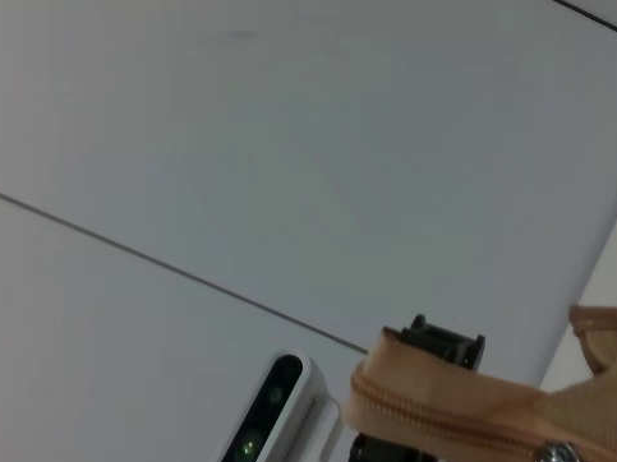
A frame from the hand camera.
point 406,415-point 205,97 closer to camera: point 406,415
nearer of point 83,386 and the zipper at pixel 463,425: zipper at pixel 463,425
